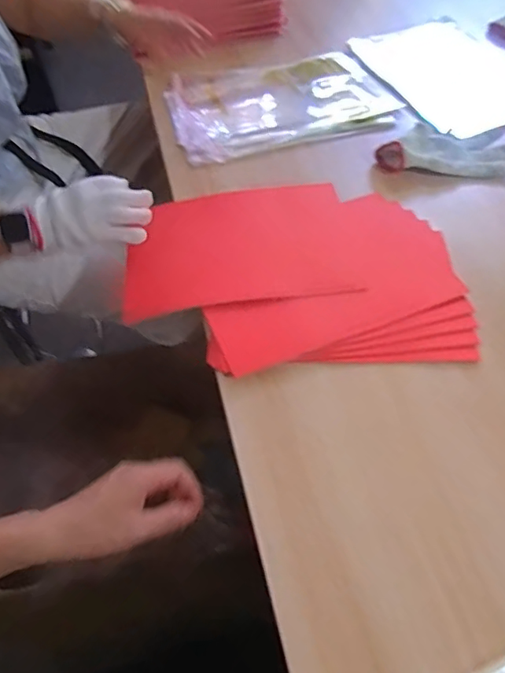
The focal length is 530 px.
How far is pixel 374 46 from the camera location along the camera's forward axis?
1003 mm

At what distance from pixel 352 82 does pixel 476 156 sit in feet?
0.969

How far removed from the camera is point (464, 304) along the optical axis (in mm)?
607

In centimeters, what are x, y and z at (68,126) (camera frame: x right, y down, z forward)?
(-36.4, -41.7, 104.2)

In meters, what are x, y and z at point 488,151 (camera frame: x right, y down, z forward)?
(0.345, -0.271, 0.770)

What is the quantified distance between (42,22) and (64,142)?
196 mm

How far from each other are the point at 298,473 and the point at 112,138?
2.737 feet

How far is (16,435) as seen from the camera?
3.328ft

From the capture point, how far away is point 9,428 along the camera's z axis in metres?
0.997

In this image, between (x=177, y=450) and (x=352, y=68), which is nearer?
(x=352, y=68)

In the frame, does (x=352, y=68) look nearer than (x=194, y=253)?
No

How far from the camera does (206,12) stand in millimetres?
982

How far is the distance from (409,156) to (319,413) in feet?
1.382

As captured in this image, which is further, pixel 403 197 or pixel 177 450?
pixel 177 450

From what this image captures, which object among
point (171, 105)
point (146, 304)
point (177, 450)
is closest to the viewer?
point (146, 304)

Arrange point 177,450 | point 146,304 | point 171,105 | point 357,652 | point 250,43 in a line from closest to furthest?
point 357,652 < point 146,304 < point 171,105 < point 250,43 < point 177,450

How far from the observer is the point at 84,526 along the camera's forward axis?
43.6 cm

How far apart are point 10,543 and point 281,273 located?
1.307 ft

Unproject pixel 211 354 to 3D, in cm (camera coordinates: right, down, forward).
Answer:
(-4.6, 2.1, 58.5)

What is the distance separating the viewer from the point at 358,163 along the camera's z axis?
2.543 ft

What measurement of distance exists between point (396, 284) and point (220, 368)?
9.24 inches

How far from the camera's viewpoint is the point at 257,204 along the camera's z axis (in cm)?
70.7

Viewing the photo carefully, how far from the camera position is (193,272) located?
64.4cm
